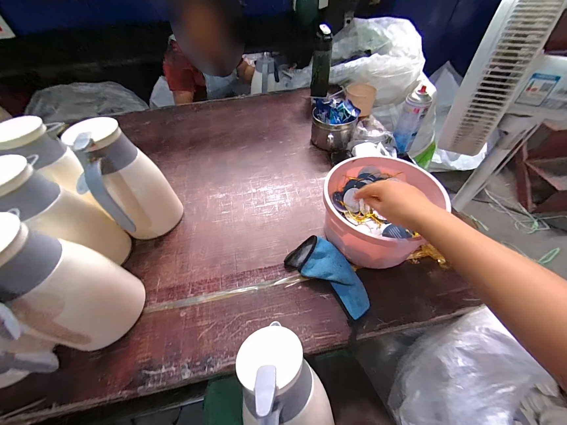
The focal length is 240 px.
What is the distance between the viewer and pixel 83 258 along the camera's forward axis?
360 millimetres

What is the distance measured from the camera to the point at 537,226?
4.776ft

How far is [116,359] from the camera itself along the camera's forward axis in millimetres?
405

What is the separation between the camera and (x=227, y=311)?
451 mm

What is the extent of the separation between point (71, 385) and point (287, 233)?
17.93 inches

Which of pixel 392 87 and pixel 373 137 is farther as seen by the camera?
pixel 392 87

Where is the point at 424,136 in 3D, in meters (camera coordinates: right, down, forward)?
(0.630, -0.339, 1.068)

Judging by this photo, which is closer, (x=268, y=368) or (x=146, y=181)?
(x=268, y=368)

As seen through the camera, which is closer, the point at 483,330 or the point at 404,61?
the point at 483,330

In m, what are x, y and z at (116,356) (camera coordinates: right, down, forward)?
(-0.284, 0.245, 0.407)

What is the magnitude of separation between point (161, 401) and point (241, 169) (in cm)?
87.5

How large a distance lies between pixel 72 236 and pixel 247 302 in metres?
0.34

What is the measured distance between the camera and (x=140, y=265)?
516 mm

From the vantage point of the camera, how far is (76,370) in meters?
0.40

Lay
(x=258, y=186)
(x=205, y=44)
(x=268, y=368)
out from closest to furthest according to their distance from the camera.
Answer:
(x=268, y=368) < (x=258, y=186) < (x=205, y=44)

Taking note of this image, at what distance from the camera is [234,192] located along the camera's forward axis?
0.65 m

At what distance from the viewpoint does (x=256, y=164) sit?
0.73 metres

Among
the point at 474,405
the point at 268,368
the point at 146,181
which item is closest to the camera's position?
the point at 268,368

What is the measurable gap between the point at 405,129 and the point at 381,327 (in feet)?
1.79

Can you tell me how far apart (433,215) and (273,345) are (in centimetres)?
27.8

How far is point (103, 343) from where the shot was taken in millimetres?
401

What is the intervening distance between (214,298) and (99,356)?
20.1 centimetres

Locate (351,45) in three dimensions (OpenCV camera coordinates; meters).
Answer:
(0.362, -0.881, 1.267)
